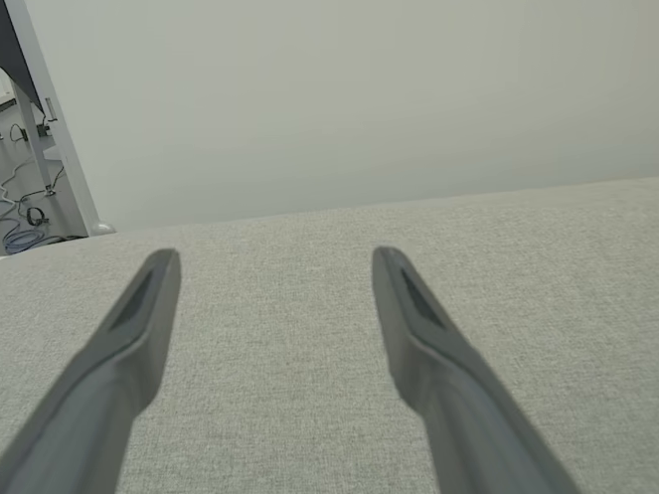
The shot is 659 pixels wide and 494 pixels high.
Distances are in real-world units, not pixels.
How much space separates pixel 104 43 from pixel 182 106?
0.436ft

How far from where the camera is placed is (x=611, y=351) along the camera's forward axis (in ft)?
0.95

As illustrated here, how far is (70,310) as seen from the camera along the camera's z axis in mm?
362

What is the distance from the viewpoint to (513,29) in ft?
2.01

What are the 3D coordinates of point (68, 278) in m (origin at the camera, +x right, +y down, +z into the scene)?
(-0.235, 0.029, 0.410)

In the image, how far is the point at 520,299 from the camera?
33.3 cm

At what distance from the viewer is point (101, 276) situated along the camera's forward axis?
40.5 cm

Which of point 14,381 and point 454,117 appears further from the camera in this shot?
point 454,117

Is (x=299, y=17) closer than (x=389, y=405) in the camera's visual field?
No

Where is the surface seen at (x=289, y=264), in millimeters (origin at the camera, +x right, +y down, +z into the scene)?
(-32, 14, 389)

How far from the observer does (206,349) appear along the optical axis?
311 millimetres

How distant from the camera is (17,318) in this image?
363 millimetres

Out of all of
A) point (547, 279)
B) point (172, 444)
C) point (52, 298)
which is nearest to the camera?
point (172, 444)

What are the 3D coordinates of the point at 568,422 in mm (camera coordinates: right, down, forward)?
(115, 85, 255)

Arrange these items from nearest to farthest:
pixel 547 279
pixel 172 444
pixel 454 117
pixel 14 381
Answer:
pixel 172 444
pixel 14 381
pixel 547 279
pixel 454 117

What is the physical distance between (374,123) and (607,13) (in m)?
0.29

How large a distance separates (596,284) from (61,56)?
0.68 m

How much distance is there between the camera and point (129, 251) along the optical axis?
0.45 metres

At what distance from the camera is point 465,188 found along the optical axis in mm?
727

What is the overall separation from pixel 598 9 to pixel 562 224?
0.34m

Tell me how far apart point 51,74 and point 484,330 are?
2.159 ft

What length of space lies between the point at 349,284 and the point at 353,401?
10.6 cm

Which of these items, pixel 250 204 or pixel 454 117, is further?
pixel 250 204
